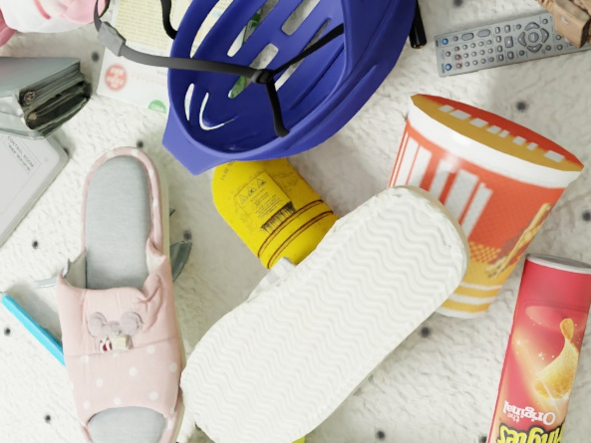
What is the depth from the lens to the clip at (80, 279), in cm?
81.2
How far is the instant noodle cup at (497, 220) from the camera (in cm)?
64.0
